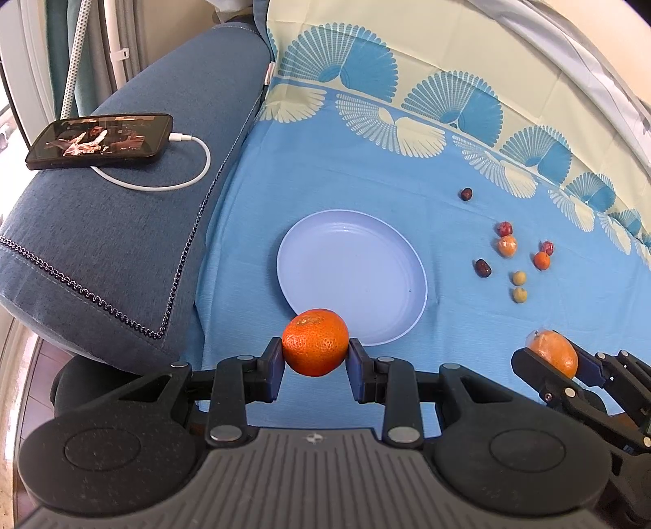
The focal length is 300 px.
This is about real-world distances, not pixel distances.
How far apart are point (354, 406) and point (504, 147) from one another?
2.421 ft

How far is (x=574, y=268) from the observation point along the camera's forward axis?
514 millimetres

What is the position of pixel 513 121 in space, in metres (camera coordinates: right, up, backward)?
(0.501, 0.383, -0.582)

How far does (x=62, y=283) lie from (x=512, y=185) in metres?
0.83

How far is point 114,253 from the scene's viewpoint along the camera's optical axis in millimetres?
206

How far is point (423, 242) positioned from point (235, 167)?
0.32m

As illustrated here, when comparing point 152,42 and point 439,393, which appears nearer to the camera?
point 439,393

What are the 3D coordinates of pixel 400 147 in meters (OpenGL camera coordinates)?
(0.174, 0.260, -0.580)

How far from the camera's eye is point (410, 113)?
621mm

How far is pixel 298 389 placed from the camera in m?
0.31

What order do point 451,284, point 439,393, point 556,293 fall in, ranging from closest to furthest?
point 439,393, point 451,284, point 556,293

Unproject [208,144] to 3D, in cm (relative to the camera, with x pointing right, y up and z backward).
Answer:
(-13.6, 15.9, -33.8)

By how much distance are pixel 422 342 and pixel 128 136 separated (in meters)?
0.41

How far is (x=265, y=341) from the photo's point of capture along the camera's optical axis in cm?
32.4

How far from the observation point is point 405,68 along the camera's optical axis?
538 millimetres

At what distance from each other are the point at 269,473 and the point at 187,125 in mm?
356

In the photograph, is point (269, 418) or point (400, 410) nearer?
point (400, 410)

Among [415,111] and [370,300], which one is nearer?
[370,300]

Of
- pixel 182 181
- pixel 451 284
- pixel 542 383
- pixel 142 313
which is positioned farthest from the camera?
pixel 451 284

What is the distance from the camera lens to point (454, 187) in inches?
21.56

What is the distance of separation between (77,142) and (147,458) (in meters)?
0.30

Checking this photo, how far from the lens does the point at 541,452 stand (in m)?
0.04

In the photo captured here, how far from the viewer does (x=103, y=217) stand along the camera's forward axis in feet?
0.67
